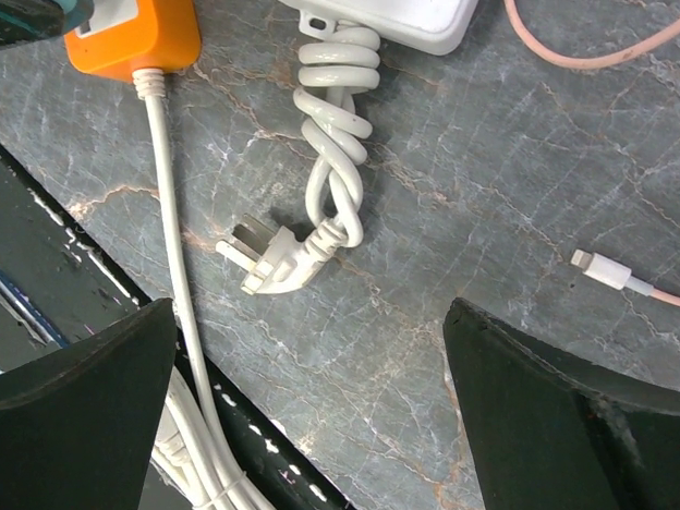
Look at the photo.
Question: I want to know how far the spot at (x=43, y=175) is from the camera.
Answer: Approximately 0.252 m.

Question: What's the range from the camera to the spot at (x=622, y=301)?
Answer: The camera is 0.187 m from the spot at (x=622, y=301).

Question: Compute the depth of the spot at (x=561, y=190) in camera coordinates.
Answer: The camera is 0.185 m from the spot at (x=561, y=190).

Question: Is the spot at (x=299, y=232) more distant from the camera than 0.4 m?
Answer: No.

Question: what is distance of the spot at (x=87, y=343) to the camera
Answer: 0.101 m from the camera.

